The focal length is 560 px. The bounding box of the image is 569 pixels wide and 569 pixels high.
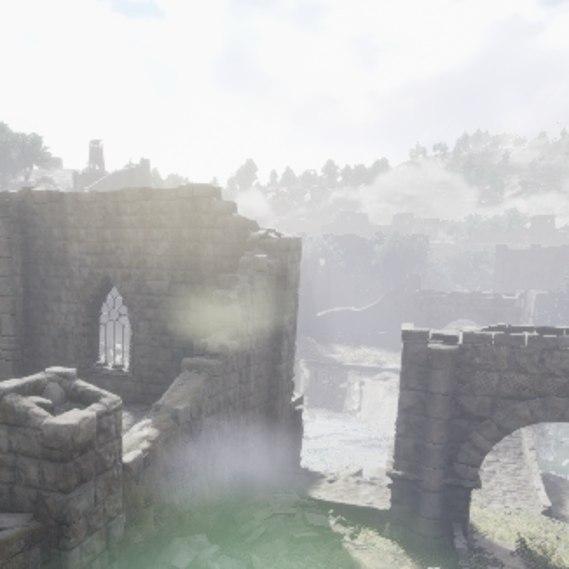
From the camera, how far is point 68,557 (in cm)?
711

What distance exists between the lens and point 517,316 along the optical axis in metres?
42.8

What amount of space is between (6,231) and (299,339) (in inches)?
1366

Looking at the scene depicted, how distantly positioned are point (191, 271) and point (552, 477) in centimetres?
1756

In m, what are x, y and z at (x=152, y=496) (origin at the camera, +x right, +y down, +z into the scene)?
(-2.49, 4.01, 9.84)

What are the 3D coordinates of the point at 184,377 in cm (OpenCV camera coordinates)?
(-233, 219, 1252)

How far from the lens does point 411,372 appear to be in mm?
14267

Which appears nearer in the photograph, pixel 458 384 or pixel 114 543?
pixel 114 543

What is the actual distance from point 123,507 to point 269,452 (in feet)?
26.3

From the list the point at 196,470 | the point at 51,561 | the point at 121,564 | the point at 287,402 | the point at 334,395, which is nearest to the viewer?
the point at 51,561

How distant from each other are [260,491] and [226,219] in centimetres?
819

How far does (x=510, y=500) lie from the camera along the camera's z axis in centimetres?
2184

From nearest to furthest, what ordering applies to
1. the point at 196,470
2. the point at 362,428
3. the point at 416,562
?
the point at 196,470 → the point at 416,562 → the point at 362,428

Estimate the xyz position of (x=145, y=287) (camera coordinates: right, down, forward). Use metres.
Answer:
(-4.52, 0.17, 17.91)

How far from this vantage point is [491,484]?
22866 millimetres

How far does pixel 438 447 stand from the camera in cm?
1387

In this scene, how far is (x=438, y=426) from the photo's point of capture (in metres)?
13.9

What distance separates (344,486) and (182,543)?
23.2 feet

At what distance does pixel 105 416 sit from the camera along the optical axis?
787cm

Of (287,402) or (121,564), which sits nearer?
(121,564)

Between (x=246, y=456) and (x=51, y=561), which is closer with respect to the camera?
(x=51, y=561)

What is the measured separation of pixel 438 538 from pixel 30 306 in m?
15.3

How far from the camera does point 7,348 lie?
19.0 metres
